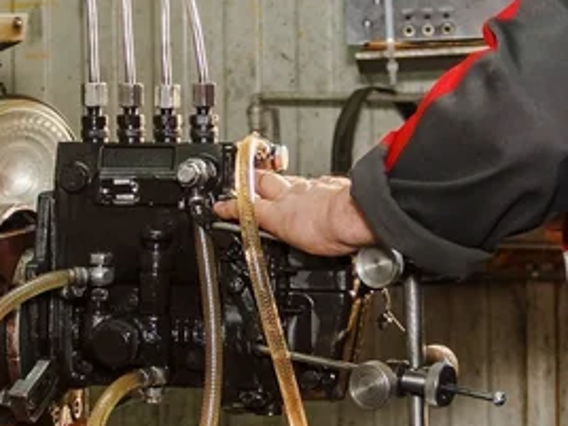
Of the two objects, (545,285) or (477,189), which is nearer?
(477,189)

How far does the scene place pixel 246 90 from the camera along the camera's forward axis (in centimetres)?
331

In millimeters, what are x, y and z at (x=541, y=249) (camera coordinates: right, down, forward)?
(511, 71, 2997)

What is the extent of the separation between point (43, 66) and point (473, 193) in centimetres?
214

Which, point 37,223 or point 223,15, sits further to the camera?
point 223,15

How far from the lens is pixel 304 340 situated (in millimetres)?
1684

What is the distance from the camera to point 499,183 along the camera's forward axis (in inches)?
54.3

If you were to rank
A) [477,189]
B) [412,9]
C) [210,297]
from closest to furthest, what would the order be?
1. [477,189]
2. [210,297]
3. [412,9]

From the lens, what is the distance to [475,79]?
4.53ft

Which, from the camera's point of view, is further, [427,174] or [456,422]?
[456,422]

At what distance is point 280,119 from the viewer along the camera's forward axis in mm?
3297

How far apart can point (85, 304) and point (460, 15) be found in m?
1.59

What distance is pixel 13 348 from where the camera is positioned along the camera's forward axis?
175 centimetres

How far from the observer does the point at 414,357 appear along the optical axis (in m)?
1.65

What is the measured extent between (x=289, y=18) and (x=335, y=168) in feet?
1.22

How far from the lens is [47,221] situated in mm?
1784

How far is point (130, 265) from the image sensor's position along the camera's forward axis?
174 cm

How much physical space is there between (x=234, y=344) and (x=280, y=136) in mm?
1627

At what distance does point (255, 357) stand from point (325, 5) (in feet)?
5.46

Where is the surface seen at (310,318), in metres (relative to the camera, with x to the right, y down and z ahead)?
(0.03, 0.12, 1.68)

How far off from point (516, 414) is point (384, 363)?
1652mm

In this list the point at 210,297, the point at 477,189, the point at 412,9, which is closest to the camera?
the point at 477,189

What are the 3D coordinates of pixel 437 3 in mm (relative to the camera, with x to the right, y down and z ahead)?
(322, -440, 3149)
